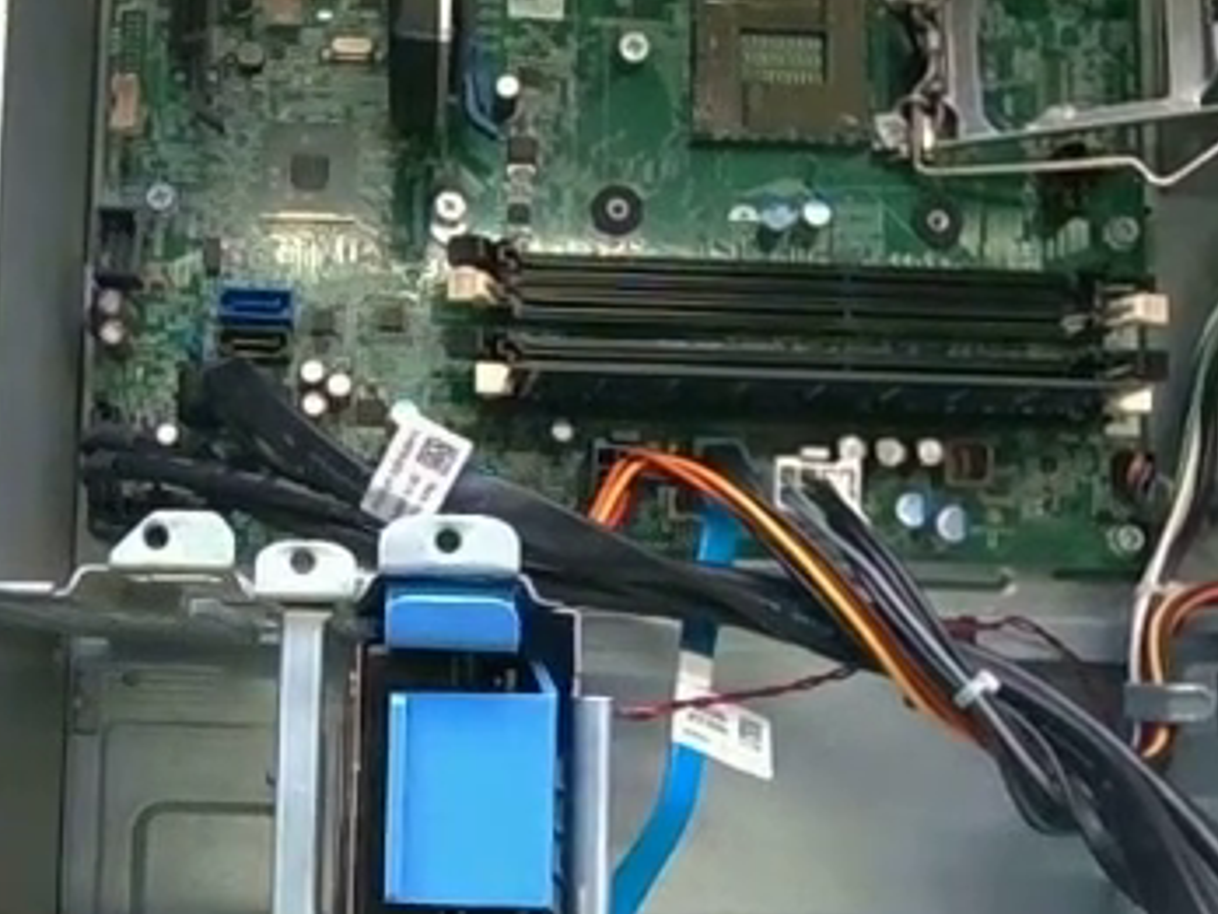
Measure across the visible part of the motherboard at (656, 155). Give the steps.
Physical span ≈ 22.3 cm
Edges: (103, 155), (1083, 155)
Span in the image = 1083 - 103 = 980 px
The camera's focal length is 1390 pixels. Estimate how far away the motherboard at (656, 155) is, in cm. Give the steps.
Distance from the camera = focal length * physical span / span in the image = 1390 * 22.3 / 980 = 31.6 cm
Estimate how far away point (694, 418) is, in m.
0.309
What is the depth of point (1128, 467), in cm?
31.4
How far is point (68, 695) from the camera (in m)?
0.322
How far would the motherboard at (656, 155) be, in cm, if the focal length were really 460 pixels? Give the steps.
Distance from the camera = focal length * physical span / span in the image = 460 * 22.3 / 980 = 10.5 cm
